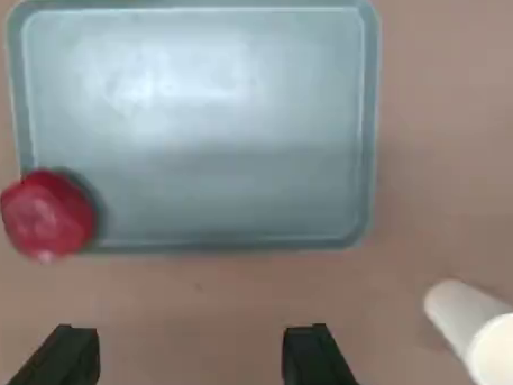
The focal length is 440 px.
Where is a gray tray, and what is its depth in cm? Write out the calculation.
Pixel: (195, 113)
Endpoints: (14, 129), (376, 118)
Size in the image = √((376 - 14)² + (129 - 118)²) = 362 px
Physical size ≈ 36.1 cm
Distance = focal length · physical size / size in the image = 440 · 36.1 / 362 = 43.9 cm
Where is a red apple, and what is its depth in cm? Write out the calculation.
Pixel: (46, 213)
Endpoints: (21, 178), (73, 254)
Size in the image = √((73 - 21)² + (254 - 178)²) = 92 px
Physical size ≈ 8.1 cm
Distance = focal length · physical size / size in the image = 440 · 8.1 / 92 = 38.7 cm
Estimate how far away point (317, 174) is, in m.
0.445
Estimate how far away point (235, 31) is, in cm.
41.4
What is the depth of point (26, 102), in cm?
42.1
